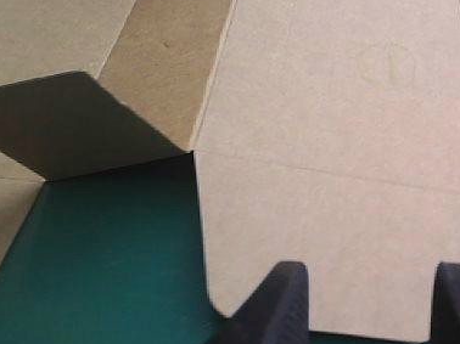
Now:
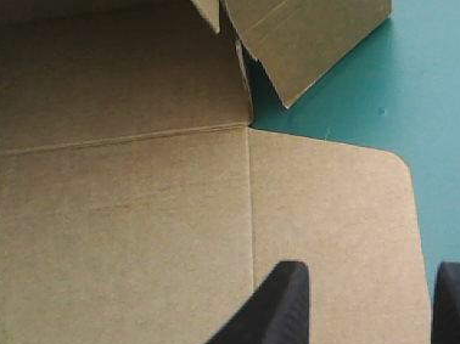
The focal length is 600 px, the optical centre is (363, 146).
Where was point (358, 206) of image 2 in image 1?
[425, 217]
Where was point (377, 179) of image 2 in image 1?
[447, 199]
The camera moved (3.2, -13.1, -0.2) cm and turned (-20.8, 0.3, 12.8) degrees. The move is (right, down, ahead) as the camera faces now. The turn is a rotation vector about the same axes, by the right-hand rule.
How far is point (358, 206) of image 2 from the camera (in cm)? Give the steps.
In image 1: (425, 217)
Lens distortion: small
With the camera's turn undone = (425, 217) rotated by (20.8, -0.3, -12.8) degrees = (413, -18)
Parallax in y = -18 − 206 = -224 px
Pixels from centre = -18 − 146 = -164 px
Depth = (focal length × move down − pixels from centre × move ahead) ÷ parallax = (600 × (-13.1) − (-164) × (-0.2)) ÷ (-224) = (-7860 − 32.8) ÷ (-224) = -7892.8 ÷ (-224) = 35.2 cm
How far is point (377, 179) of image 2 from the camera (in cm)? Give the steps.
In image 1: (447, 199)
Lens distortion: small
With the camera's turn undone = (447, 199) rotated by (20.8, -0.3, -12.8) degrees = (432, -42)
Parallax in y = -42 − 179 = -221 px
Pixels from centre = -42 − 146 = -188 px
Depth = (focal length × move down − pixels from centre × move ahead) ÷ parallax = (600 × (-13.1) − (-188) × (-0.2)) ÷ (-221) = (-7860 − 37.6) ÷ (-221) = -7897.6 ÷ (-221) = 35.7 cm
